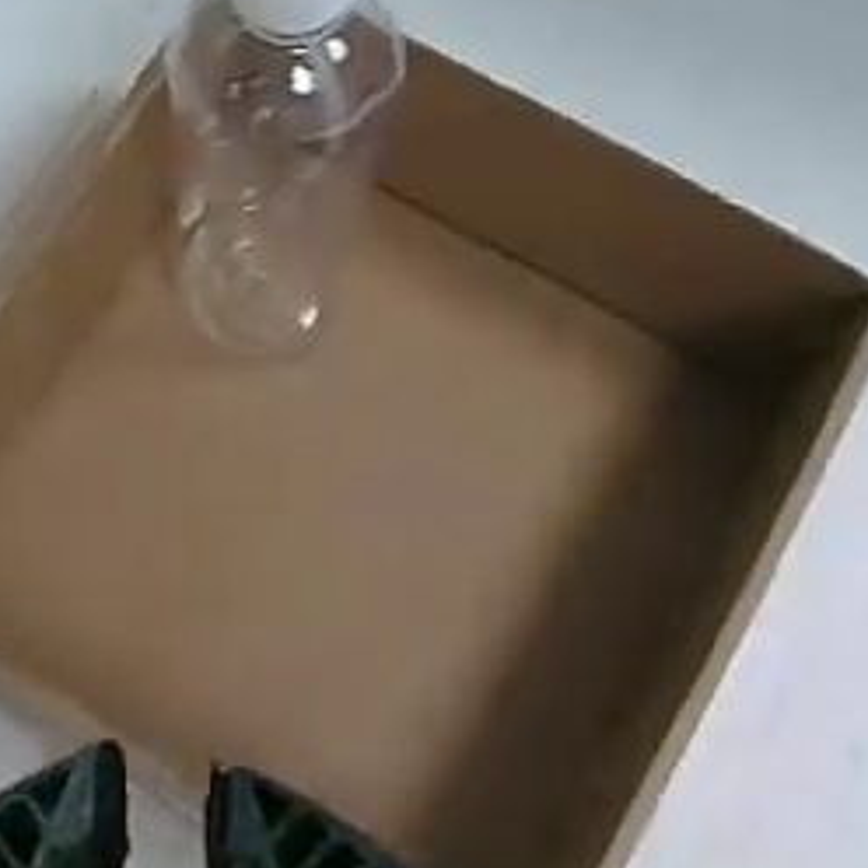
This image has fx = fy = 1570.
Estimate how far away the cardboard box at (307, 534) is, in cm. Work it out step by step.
True size ≈ 16.1 cm
Opposite edges: (179, 776), (536, 106)
Size in the image = √((536 - 179)² + (776 - 106)²) = 759 px
Distance = focal length × true size / size in the image = 1570 × 16.1 / 759 = 33.3 cm
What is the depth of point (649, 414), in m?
0.377
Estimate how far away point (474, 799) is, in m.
0.346
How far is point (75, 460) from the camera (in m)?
0.370
